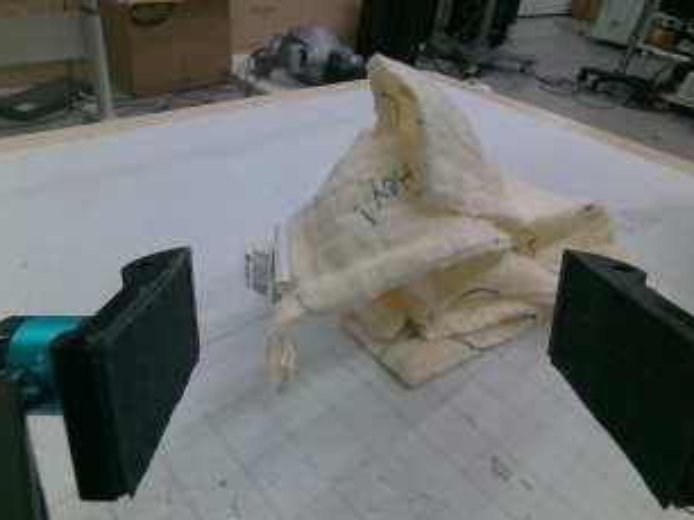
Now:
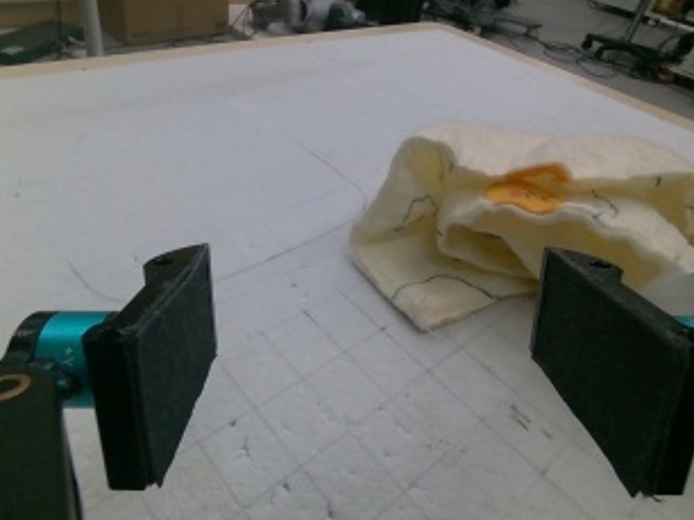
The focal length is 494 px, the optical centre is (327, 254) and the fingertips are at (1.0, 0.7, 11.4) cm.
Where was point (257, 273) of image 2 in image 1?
[249, 332]
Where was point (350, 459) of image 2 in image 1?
[334, 516]
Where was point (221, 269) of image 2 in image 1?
[213, 329]
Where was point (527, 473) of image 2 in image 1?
out of view
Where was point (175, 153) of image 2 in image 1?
[173, 216]
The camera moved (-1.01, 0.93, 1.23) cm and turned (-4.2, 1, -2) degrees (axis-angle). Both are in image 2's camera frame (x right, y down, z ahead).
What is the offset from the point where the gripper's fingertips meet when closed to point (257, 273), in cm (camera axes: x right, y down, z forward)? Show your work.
Match in image 1: (249, 332)
Lens distortion: small
Corrected for the turn = (249, 332) rotated by (4.2, -1, 2) degrees = (239, 293)
Disparity in y = 293 - 273 = 20 px
Pixels from centre = 293 - 254 = 39 px
Depth = (focal length × move down - pixels from centre × move ahead) / disparity = (494 × 0.93 - 39 × 1.23) / 20 = (459.42 - 47.97) / 20 = 411.45 / 20 = 20.6 cm
Right of the camera = (x - centre x) × depth / focal length = (257 - 327) × 20.6 / 494 = -2.9 cm
Down from the camera = (y - centre y) × depth / focal length = (273 - 254) × 20.6 / 494 = 0.8 cm
Offset = (right, down, depth) - fingertips = (-2.9, 0.8, 20.6) - (1.0, 0.7, 11.4) = (-3.9, 0.1, 9.2) cm
If I closed now, would that point be between the fingertips? no
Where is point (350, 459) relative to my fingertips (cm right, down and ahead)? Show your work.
Match in image 1: (334, 516)
Lens distortion: small
Corrected for the turn = (334, 516) rotated by (4.2, -1, 2) degrees = (317, 471)
Disparity in x = 317 - 350 = -33 px
Pixels from centre = 317 - 327 = -10 px
Depth = (focal length × move right - pixels from centre × move ahead) / disparity = (494 × (-1.01) - (-10) × 1.23) / (-33) = (-498.94 - (-12.3)) / (-33) = -486.64 / (-33) = 14.7 cm
Right of the camera = (x - centre x) × depth / focal length = (350 - 327) × 14.7 / 494 = 0.7 cm
Down from the camera = (y - centre y) × depth / focal length = (459 - 254) × 14.7 / 494 = 6.1 cm
Offset = (right, down, depth) - fingertips = (0.7, 6.1, 14.7) - (1.0, 0.7, 11.4) = (-0.3, 5.4, 3.3) cm
If I closed now, would that point be between the fingertips? no
